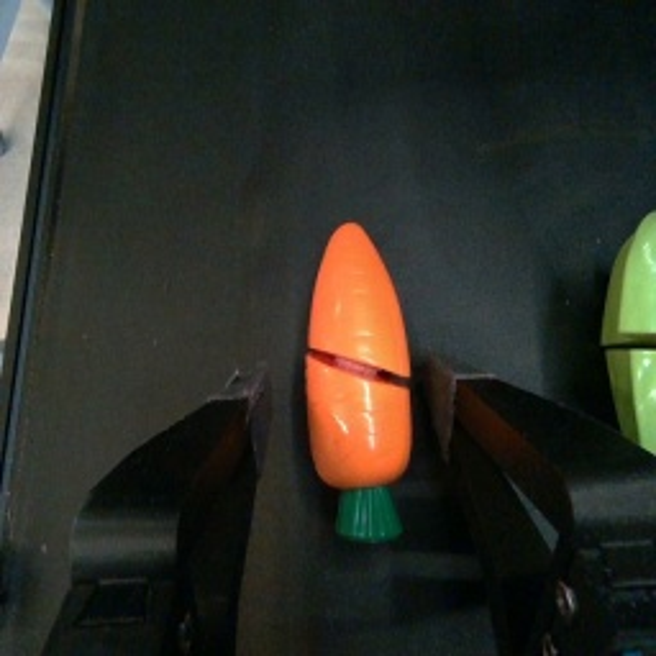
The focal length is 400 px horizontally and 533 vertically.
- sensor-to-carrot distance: 13 cm
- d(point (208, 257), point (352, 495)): 10 cm
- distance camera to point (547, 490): 8 cm
